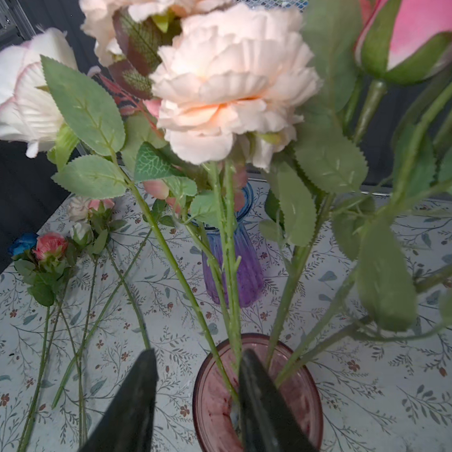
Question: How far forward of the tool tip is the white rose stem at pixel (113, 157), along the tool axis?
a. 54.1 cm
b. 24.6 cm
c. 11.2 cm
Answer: c.

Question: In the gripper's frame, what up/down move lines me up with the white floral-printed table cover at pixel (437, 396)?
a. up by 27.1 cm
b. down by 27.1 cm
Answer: b.

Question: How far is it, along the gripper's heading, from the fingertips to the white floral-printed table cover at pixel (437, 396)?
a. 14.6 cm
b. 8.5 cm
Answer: a.

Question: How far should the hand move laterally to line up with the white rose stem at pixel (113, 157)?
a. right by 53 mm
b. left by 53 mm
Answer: b.

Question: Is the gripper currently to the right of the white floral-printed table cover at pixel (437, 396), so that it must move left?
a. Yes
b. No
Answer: b.

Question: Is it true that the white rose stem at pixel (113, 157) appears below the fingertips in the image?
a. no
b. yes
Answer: a.

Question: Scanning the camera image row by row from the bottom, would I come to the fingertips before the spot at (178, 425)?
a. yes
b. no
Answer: b.

